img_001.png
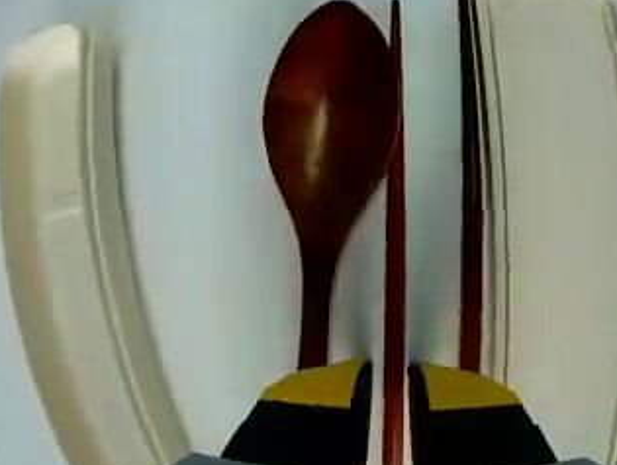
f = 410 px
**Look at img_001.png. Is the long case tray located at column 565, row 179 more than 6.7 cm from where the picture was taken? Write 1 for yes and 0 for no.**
1

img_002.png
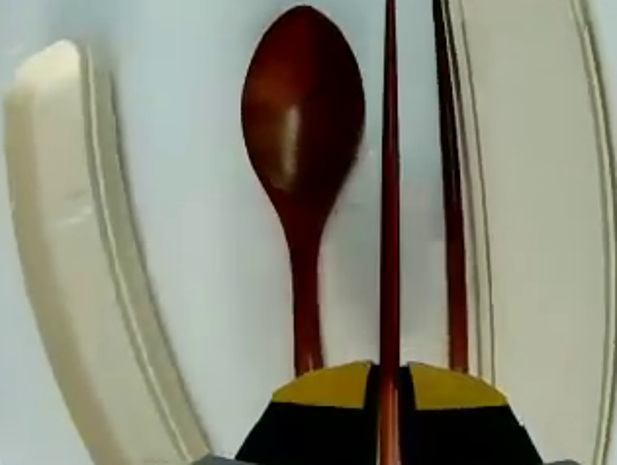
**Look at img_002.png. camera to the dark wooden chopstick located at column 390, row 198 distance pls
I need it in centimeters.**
12.6 cm

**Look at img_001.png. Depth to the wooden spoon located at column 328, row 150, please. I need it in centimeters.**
11.0 cm

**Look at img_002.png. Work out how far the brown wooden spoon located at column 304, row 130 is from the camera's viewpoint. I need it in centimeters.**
12.0 cm

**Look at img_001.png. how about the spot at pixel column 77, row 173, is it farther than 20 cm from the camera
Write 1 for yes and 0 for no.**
0

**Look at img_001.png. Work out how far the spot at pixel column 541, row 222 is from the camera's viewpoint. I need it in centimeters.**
11.0 cm

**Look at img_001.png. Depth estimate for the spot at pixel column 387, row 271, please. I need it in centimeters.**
12.0 cm

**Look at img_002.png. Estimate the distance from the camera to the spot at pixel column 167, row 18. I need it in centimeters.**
14.1 cm

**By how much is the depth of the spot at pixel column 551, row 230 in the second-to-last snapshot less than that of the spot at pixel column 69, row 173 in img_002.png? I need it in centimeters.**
4.3 cm

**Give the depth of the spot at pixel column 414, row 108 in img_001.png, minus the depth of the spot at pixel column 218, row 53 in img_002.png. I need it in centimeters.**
-2.1 cm

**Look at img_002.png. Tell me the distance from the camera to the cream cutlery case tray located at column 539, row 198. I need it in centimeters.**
12.0 cm

